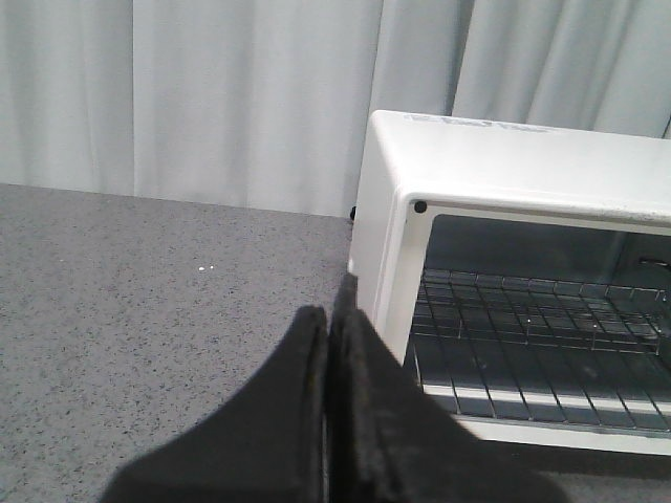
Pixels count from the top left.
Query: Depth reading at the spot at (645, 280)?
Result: about 51.3cm
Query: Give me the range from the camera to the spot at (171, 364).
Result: about 43.7cm
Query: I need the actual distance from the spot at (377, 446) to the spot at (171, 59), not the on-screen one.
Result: about 66.4cm
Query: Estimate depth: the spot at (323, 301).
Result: about 54.9cm
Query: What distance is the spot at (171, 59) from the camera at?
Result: about 64.8cm
